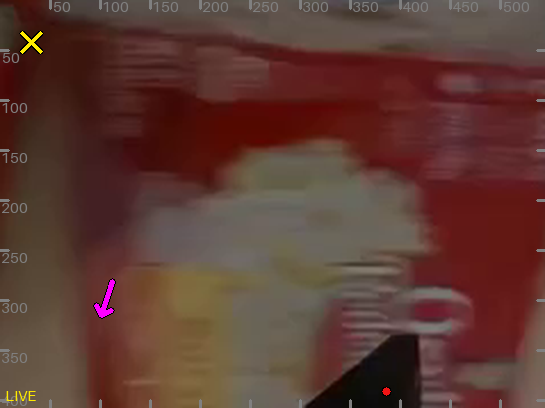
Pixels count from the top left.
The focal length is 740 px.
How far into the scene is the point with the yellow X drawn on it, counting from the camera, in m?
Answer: roughly 0.159m
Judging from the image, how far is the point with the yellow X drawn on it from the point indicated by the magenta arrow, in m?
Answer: roughly 0.059m
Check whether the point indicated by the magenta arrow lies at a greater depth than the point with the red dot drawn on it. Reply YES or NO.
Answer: YES
